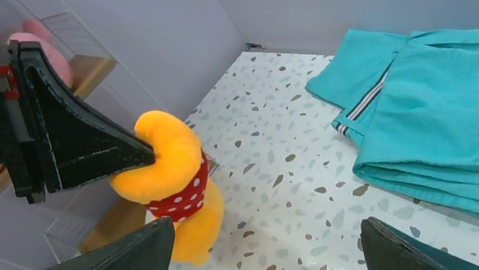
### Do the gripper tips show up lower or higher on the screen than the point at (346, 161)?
lower

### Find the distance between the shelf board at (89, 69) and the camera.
about 453 mm

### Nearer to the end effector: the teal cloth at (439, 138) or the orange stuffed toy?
the orange stuffed toy

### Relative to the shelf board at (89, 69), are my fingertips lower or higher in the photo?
lower

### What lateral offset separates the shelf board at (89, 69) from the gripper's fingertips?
left 250 mm

